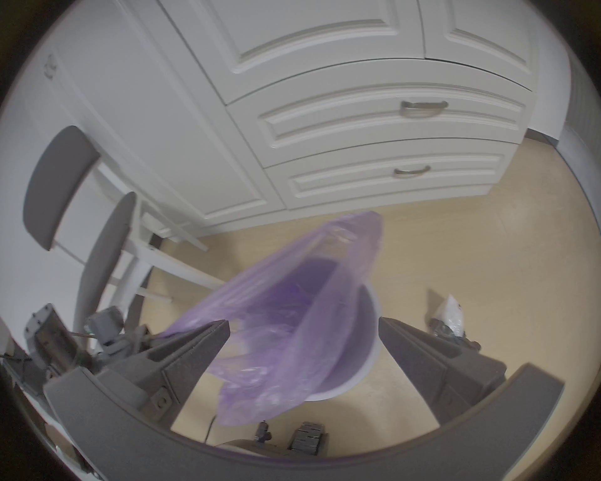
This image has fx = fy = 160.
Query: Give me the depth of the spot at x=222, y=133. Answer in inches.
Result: 12.0 inches
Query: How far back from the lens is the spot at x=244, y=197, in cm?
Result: 50.0 centimeters
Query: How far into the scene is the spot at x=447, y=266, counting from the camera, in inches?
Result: 14.7 inches
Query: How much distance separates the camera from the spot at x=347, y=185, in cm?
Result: 44.9 centimeters
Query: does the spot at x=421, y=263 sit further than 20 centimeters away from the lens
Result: Yes
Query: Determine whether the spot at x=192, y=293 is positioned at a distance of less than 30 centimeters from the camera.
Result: No
